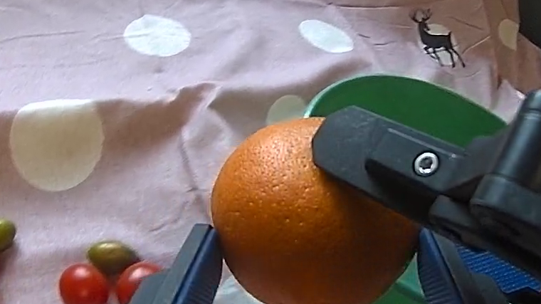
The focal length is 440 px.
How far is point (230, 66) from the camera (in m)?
0.397
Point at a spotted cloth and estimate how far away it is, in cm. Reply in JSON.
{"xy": [46, 16], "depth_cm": 35.4}
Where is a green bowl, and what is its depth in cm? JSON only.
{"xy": [441, 112], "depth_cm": 34.6}
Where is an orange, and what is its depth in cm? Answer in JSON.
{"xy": [307, 244], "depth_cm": 9.9}
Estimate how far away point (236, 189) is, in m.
0.109
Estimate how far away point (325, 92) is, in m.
0.285
